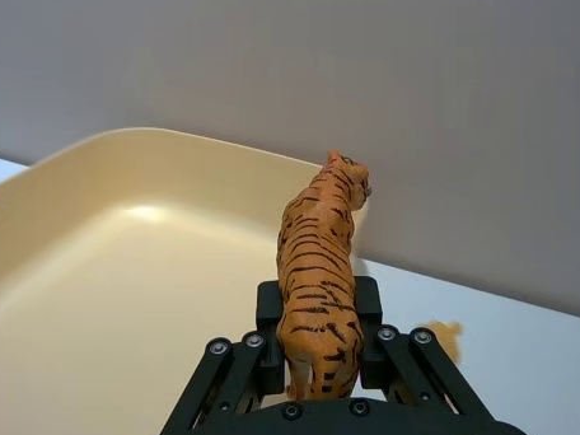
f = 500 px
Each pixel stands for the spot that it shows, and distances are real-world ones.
**How much is the distance from point x=417, y=0 to point x=444, y=281? Roughly is fine.**
22 cm.

**Tell me the distance between point x=360, y=335 and the tiger toy located at x=322, y=267. Roughly is fine.**
2 cm.

**What's the range from the camera to the tiger toy located at x=322, y=267? Roughly is fine.**
14 cm.

**Give an estimate of the distance between point x=185, y=196 and point x=234, y=291. Roughly is fine.**
11 cm.

**What distance is point x=234, y=291 from the camera at? Roughly is fine.**
38 cm.

**What depth does the camera see point x=185, y=196 at? Roughly is fine.**
45 cm.

**Between point x=391, y=96 and point x=417, y=0, which is at greater depth?**
Point x=391, y=96.

**Find which of point x=444, y=281 and point x=360, y=335 lies farther from the camera.**
Point x=444, y=281.

